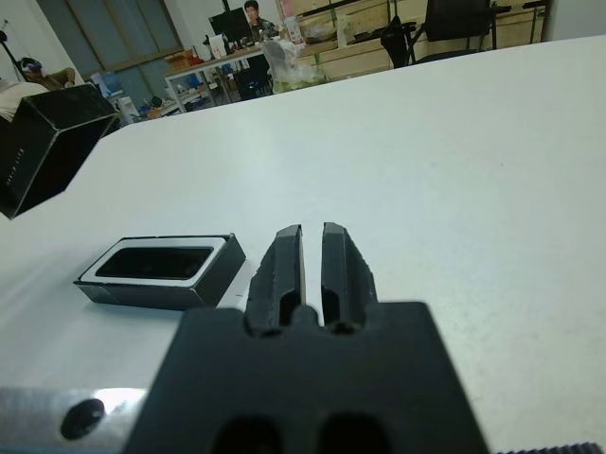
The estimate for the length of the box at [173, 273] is 4.4 in.
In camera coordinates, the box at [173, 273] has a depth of 6.8 in.
